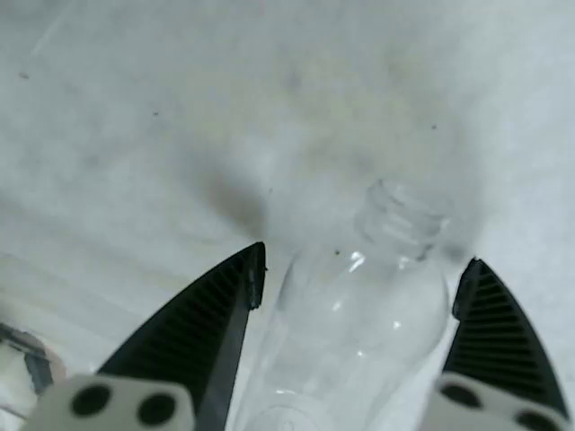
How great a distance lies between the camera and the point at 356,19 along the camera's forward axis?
109 millimetres

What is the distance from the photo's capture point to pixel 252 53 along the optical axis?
116 millimetres

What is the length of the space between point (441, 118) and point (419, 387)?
0.116m

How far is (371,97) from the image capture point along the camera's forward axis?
0.117 meters

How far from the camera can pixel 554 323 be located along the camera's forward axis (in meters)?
0.143

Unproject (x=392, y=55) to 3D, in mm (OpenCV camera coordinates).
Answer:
(27, -44, 111)

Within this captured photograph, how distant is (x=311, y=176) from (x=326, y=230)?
2.1cm

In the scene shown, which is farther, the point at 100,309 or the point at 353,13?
the point at 100,309

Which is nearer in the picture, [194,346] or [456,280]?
[194,346]

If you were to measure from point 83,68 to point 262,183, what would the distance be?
0.064m

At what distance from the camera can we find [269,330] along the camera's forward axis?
16.6cm

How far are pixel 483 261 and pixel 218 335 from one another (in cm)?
8.2

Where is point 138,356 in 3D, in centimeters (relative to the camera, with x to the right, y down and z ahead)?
(-3.4, 3.0, 8.7)

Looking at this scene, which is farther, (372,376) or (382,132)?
(372,376)

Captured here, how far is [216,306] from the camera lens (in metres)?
0.106

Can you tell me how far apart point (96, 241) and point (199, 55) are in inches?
3.16

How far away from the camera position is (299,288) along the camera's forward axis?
0.153 metres

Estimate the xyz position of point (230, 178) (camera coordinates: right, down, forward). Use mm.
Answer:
(-22, -13, 135)

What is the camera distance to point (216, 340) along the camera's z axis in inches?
3.76

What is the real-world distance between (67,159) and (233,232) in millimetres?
60

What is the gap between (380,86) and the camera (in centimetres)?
11.6
